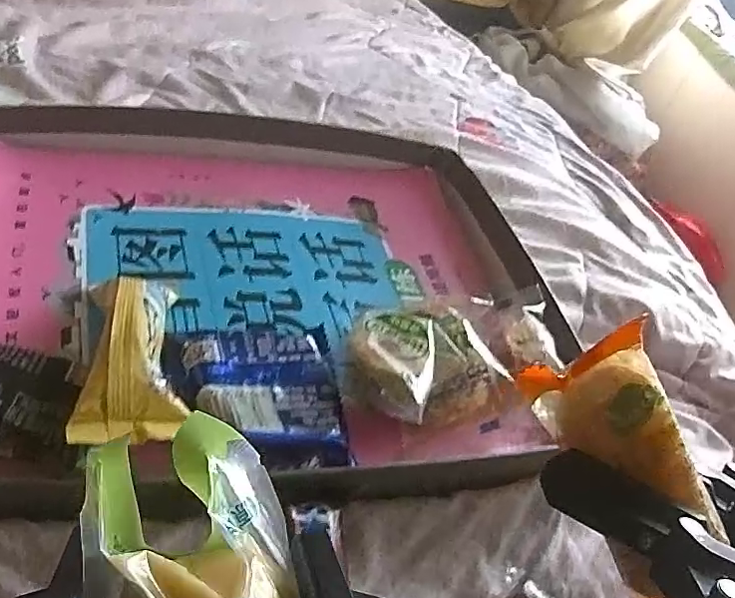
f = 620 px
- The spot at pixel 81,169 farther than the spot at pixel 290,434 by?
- 9.1cm
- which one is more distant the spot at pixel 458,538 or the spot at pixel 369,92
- the spot at pixel 369,92
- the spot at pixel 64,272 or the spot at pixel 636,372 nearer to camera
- the spot at pixel 636,372
